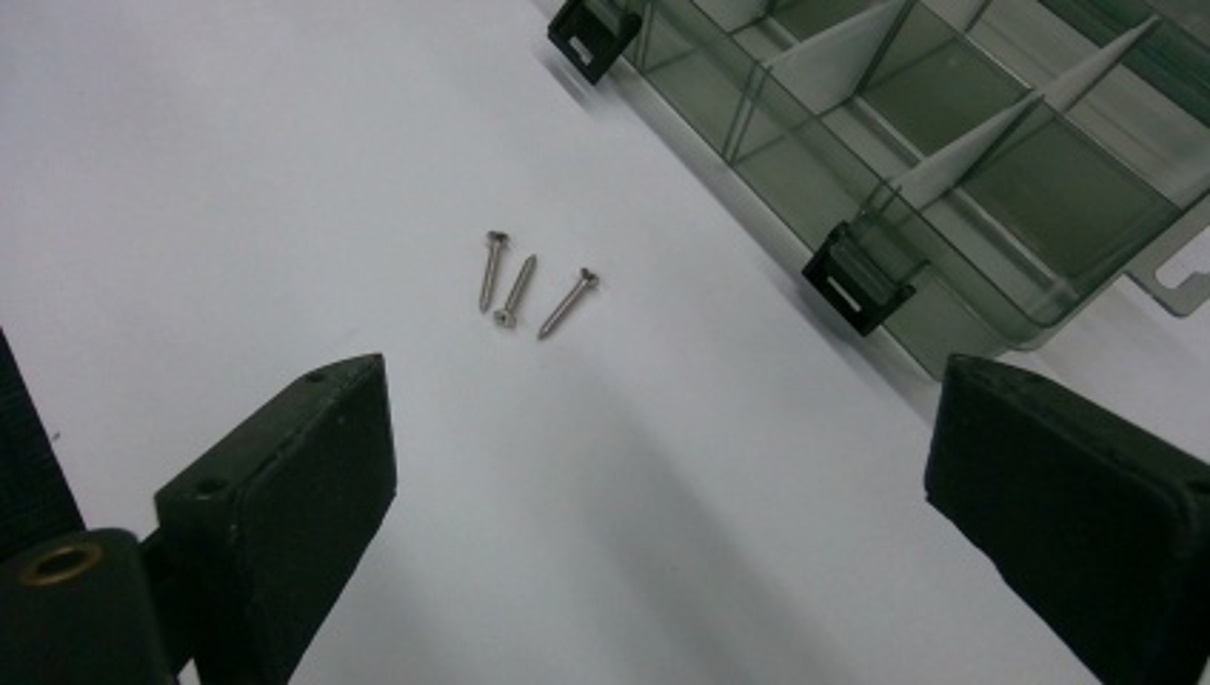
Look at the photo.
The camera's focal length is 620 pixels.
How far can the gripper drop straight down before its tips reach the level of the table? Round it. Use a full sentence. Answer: The tool tip's height over the table is 5 centimeters.
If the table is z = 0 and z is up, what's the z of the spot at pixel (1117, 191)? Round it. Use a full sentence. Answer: The spot at pixel (1117, 191) is 4 centimeters above the table.
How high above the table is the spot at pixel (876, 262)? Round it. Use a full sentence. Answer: The spot at pixel (876, 262) is 3 centimeters above the table.
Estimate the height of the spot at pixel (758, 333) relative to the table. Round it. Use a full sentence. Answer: Relative to the table, the height of the spot at pixel (758, 333) is 0 centimeters.
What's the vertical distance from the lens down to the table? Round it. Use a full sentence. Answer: The lens's height over the table is 16 centimeters.
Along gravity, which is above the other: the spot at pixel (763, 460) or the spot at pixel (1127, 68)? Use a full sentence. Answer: Of the spot at pixel (763, 460) and the spot at pixel (1127, 68), the spot at pixel (1127, 68) is higher.
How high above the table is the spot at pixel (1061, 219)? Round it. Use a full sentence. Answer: Measured up from the table, the spot at pixel (1061, 219) is at 2 centimeters.
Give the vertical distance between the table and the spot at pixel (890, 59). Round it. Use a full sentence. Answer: Measured up from the table, the spot at pixel (890, 59) is at 2 centimeters.
